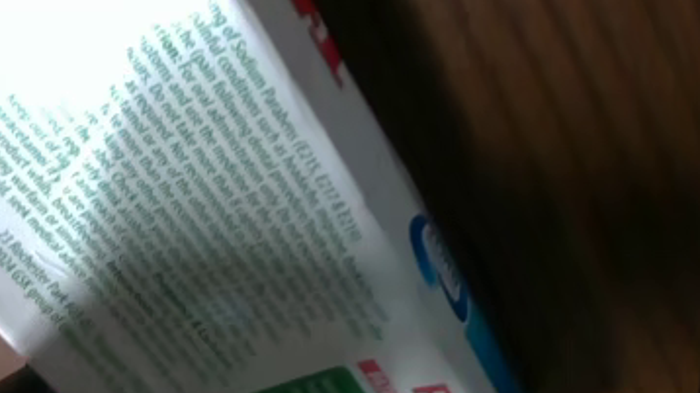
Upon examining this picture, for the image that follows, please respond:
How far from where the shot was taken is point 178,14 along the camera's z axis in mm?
62

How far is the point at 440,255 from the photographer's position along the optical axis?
0.085 m

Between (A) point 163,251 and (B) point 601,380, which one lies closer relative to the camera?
(A) point 163,251

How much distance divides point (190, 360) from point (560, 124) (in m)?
0.058

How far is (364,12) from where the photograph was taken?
0.079 metres

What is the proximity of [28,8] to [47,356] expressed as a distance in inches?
1.84

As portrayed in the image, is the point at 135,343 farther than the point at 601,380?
No

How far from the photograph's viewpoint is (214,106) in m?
0.066

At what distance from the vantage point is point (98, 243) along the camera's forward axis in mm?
76

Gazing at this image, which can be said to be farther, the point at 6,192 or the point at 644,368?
the point at 644,368

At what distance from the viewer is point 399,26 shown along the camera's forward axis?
79 mm

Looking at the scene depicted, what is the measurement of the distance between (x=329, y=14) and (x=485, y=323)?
0.052 meters

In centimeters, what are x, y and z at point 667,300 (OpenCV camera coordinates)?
(4.8, 1.6, 9.5)

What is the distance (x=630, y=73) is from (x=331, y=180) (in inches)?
1.62

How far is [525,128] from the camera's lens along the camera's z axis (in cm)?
8.4

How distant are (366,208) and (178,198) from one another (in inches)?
0.83

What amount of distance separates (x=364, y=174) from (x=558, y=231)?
0.035m

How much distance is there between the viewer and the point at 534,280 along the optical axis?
0.096 meters

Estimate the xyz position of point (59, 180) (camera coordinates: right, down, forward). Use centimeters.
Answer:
(-3.3, -0.2, 7.2)

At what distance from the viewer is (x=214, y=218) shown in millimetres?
73

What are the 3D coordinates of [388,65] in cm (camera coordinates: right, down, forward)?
(0.5, -1.7, 8.2)
